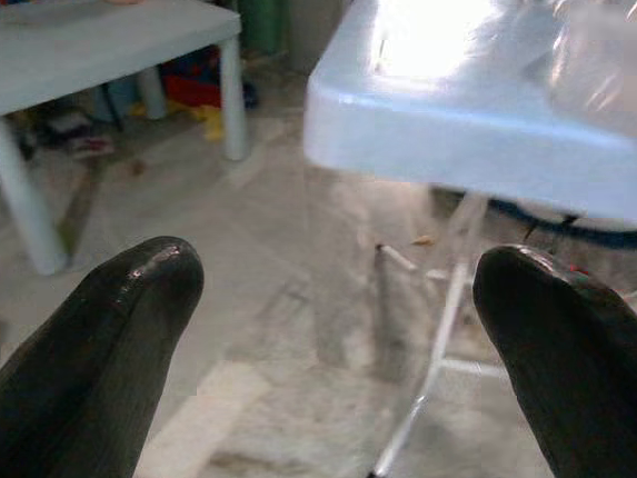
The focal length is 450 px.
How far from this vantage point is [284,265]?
112.2 cm

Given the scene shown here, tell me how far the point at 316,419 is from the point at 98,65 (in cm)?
86.1

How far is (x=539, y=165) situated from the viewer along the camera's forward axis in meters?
0.219

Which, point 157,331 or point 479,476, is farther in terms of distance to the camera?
point 479,476

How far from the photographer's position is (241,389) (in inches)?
34.79

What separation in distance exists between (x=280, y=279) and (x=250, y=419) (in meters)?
0.344

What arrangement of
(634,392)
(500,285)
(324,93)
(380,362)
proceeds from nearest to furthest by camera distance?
(634,392) < (500,285) < (324,93) < (380,362)

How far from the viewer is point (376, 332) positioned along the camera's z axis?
991 mm

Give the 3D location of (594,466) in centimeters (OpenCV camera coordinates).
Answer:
(4.0, 3.3, 6.6)

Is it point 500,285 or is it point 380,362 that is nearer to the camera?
point 500,285

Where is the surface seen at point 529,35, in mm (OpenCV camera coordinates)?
(147, -142, 312)

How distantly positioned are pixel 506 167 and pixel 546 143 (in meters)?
0.020

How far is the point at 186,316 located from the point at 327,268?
1030 mm

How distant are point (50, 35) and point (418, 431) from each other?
46.83 inches

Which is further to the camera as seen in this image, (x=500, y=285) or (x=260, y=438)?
(x=260, y=438)

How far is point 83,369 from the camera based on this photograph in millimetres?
59

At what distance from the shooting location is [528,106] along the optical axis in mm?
224

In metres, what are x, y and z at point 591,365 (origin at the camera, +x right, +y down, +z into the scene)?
(0.040, 0.018, 0.066)

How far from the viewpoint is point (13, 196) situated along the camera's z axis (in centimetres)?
91.5

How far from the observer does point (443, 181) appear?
235mm

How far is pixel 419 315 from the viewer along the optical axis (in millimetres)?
1034

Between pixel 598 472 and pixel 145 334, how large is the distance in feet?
0.235

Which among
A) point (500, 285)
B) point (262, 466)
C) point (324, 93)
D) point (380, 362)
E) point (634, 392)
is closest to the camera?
point (634, 392)
